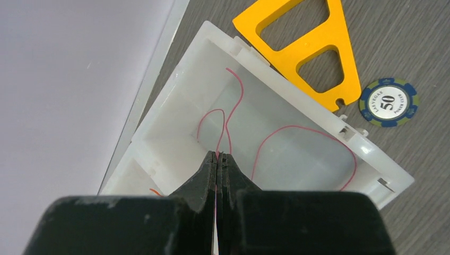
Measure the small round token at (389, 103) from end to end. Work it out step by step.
True size ≈ 3.8 cm
Edge pixels: (389, 78), (389, 126)
Size in pixels = 126 - 78 = 48 px
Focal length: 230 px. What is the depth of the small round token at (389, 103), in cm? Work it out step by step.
Distance from the camera = focal length · true size / size in pixels = 230 · 3.8 / 48 = 18.2 cm
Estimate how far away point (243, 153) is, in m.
0.23
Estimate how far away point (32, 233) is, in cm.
31.0
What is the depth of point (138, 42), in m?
0.28
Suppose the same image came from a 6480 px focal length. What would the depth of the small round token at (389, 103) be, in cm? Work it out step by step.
Distance from the camera = focal length · true size / size in pixels = 6480 · 3.8 / 48 = 513.0 cm
